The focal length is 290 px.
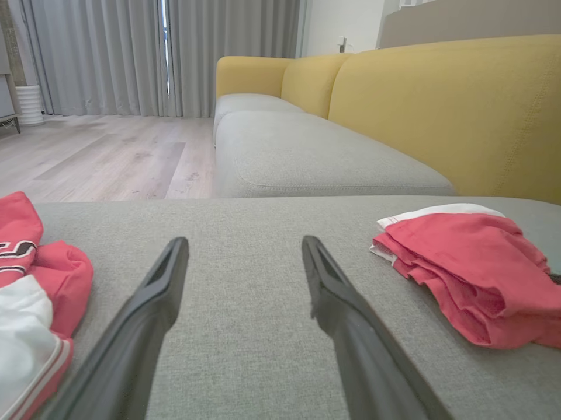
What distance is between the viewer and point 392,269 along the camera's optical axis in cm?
29.2

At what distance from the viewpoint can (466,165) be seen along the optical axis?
31.05 inches

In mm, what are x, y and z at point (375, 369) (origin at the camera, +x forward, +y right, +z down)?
(65, 21, 36)

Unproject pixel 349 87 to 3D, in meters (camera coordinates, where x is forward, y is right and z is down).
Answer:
(1.445, 0.324, -0.591)

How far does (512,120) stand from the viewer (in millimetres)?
686

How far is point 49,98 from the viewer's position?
295.3cm

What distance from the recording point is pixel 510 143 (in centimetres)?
69.6

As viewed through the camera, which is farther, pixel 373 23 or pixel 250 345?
pixel 373 23

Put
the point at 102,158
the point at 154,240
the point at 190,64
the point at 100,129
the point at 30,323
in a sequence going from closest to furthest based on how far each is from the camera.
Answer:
the point at 30,323
the point at 154,240
the point at 102,158
the point at 100,129
the point at 190,64

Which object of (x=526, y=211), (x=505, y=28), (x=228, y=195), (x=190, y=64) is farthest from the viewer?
(x=190, y=64)

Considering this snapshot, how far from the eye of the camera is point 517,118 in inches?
26.70

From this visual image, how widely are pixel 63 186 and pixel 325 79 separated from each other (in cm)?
150.9

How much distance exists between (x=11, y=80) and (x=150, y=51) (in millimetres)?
1428

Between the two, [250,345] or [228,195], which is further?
[228,195]

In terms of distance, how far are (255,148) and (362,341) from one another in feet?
2.578

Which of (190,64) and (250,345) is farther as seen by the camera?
(190,64)

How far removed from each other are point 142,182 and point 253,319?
141.5cm

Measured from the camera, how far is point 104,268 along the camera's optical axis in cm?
24.8

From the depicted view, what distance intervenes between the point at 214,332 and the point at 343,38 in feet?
8.060

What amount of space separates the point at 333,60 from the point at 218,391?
1801 millimetres

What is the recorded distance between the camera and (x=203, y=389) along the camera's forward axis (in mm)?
166

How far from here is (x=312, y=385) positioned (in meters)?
0.179

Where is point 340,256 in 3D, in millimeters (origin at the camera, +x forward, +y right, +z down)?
(304, 61, 48)
